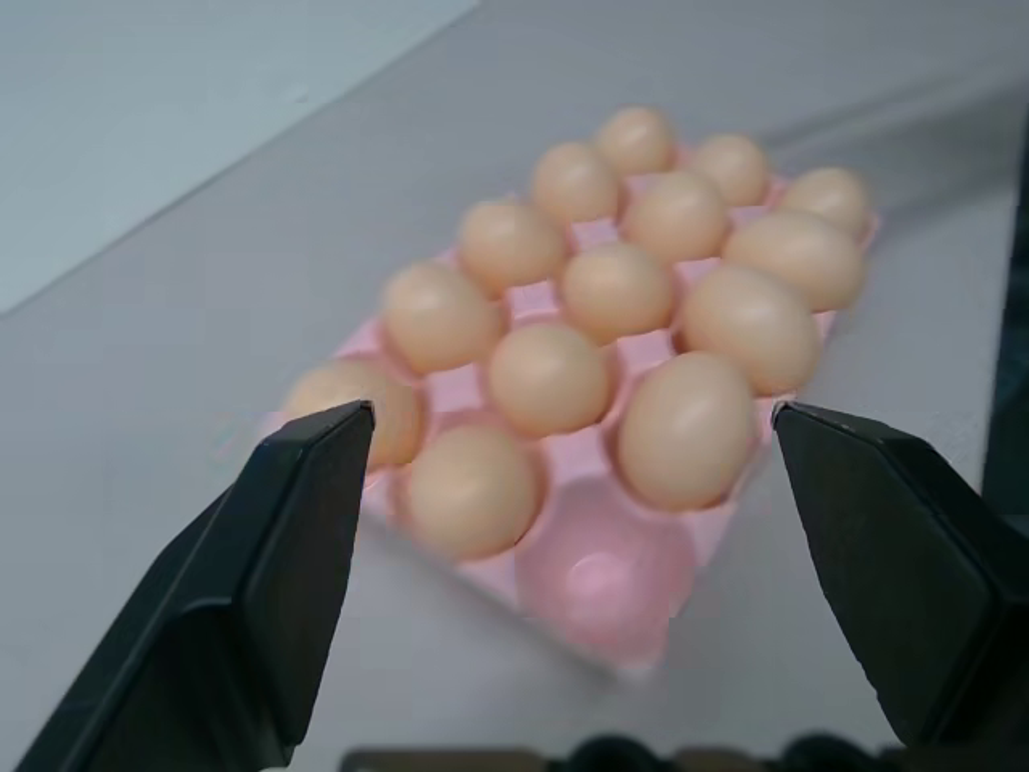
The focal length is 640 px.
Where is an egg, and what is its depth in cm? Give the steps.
Position in the image: (687, 433)
Endpoints: (651, 504), (724, 358)
Span in pixels = √((724 − 651)² + (504 − 358)²) = 163 px
Actual span ≈ 4.7 cm
Distance from the camera = focal length × actual span / span in pixels = 640 × 4.7 / 163 = 18.5 cm
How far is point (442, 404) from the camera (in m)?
0.198
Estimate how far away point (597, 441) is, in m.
0.185
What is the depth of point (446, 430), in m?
0.192
